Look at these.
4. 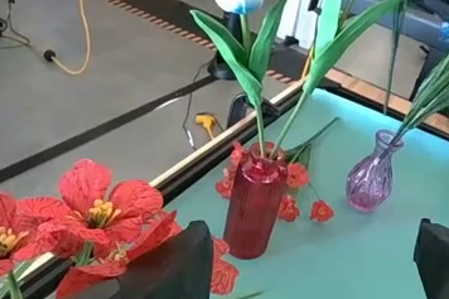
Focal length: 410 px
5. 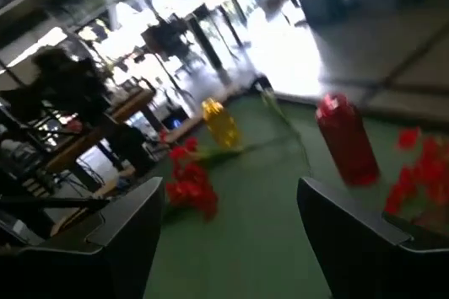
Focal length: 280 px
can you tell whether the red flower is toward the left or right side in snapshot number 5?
right
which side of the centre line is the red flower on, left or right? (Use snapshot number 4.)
right
